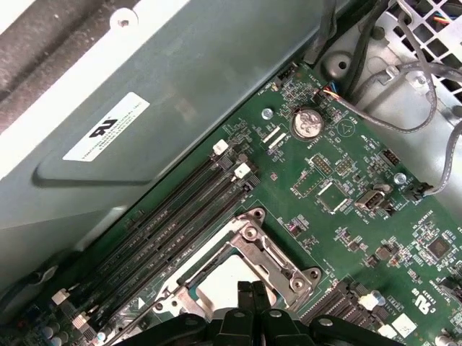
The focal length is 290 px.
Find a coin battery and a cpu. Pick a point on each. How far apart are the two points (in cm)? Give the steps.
Coin battery: pixel (307, 122), depth ≈ 19.2 cm
Cpu: pixel (217, 292), depth ≈ 18.8 cm
Gap in the image plane ≈ 12.8 cm
Depth gap = 19.2 − 18.8 = 0.4 cm
Straight-line distance = √(gap in the image plane² + depth gap²) = √(12.8² + 0.4²) = 12.8 cm
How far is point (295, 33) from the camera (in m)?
0.166
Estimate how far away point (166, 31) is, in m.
0.073
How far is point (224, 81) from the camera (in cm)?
14.0
